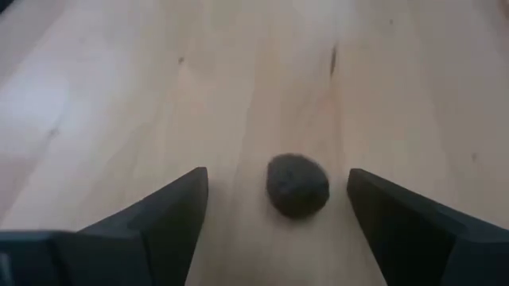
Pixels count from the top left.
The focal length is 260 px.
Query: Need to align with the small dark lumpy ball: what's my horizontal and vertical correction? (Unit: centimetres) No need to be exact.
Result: right by 1, up by 1
